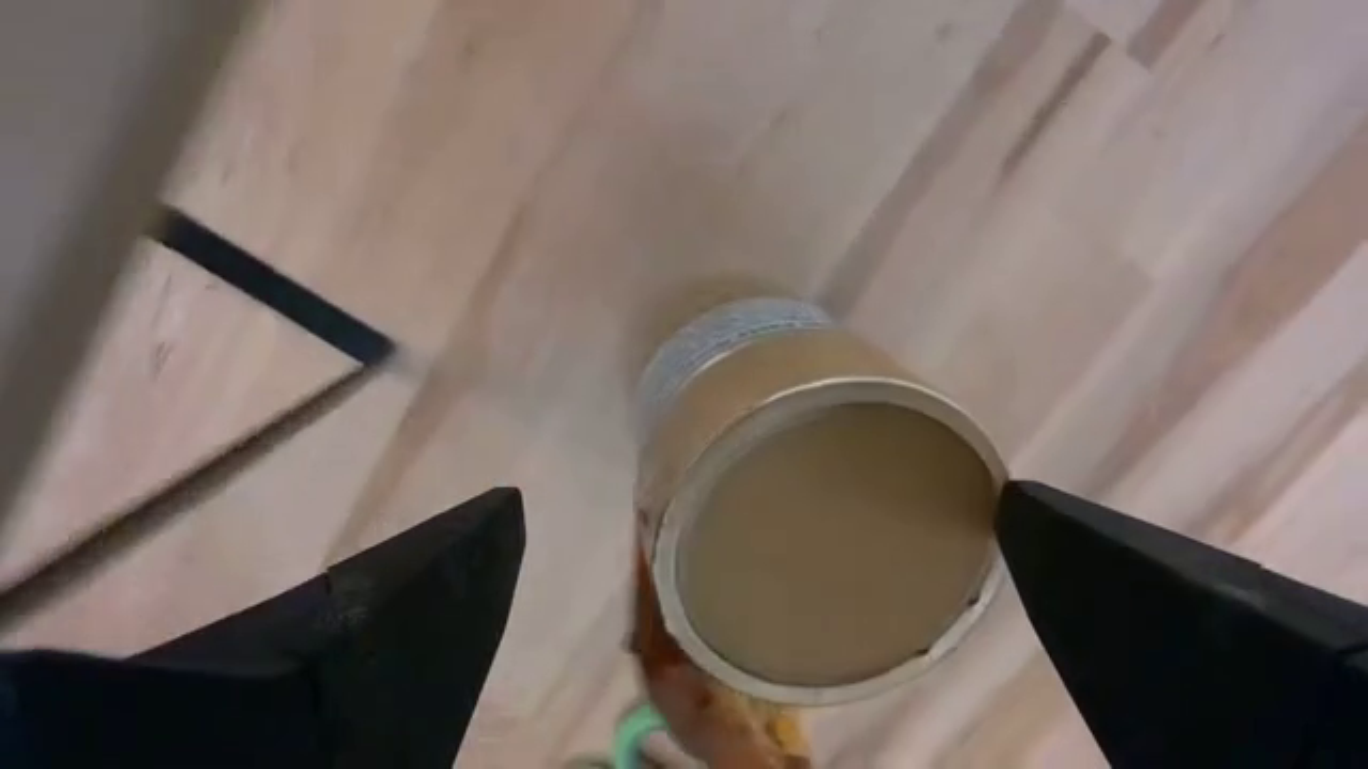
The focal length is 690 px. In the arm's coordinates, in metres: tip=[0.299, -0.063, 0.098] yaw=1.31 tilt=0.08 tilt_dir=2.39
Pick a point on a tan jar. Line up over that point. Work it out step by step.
Tan jar: pixel (824, 532)
Spot straight below the gripper: (752, 511)
Gap right in the picture ≈ 0.011 m
Gap up in the picture ≈ -0.001 m
Picture right, in the arm's axes = (cos(yaw), sin(yaw)) = (cos(1.31), sin(1.31)) = (0.258, 0.966)
Picture up, in the arm's axes = (-sin(yaw), cos(yaw)) = (-0.966, 0.258)
Move = gap right × picture right + gap up × picture up = 0.011 × (0.258, 0.966) + (-0.001) × (-0.966, 0.258) = (0.004, 0.010) m
Goal = tip + move = (0.299, -0.063) + (0.004, 0.010) = (0.303, -0.053) m
Length of the move = √(0.004² + 0.010²) = 0.011 m
Already lined up (within 0.02 m)? 0.011 < 0.02, so yes
